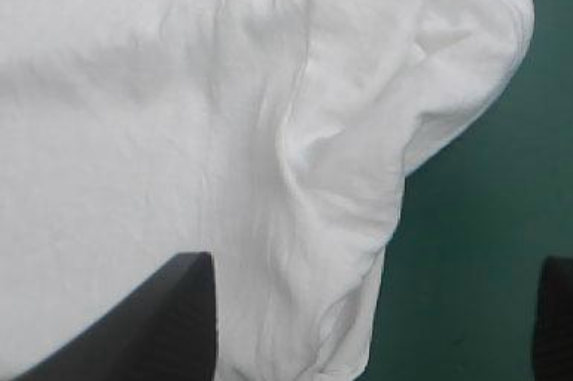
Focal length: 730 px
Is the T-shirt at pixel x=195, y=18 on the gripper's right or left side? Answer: From the hand's current position, the T-shirt at pixel x=195, y=18 is to the left.
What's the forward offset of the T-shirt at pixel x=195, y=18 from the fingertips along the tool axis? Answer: Along the tool axis, the T-shirt at pixel x=195, y=18 sits beyond the tool tip by 19.0 centimetres.
